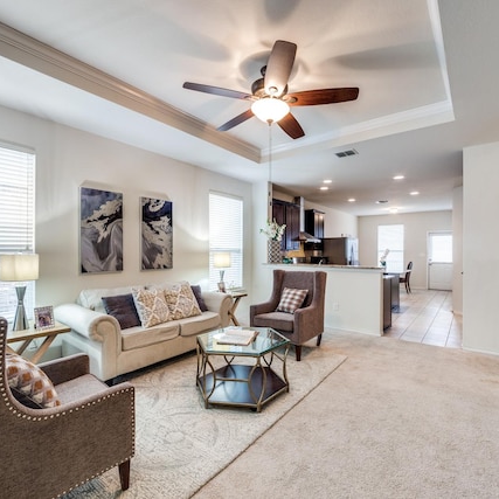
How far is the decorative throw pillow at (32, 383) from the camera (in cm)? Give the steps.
Edge pixels: (5, 358), (60, 404)
Real size: about 31.9 cm
Size in the image = sqrt((60 - 5)^2 + (404 - 358)^2) = 72 px
Focal length: about 300 px
Depth = focal length * real size / size in the image = 300 * 31.9 / 72 = 132.9 cm
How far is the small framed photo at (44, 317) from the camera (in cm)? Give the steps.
Edge pixels: (44, 306), (44, 328)
Real size: about 20.0 cm
Size in the image = 328 - 306 = 22 px
Depth = focal length * real size / size in the image = 300 * 20.0 / 22 = 272.7 cm
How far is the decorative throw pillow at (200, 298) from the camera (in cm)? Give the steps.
Edge pixels: (194, 285), (204, 312)
Real size: about 38.4 cm
Size in the image = sqrt((204 - 194)^2 + (312 - 285)^2) = 29 px
Depth = focal length * real size / size in the image = 300 * 38.4 / 29 = 397.2 cm
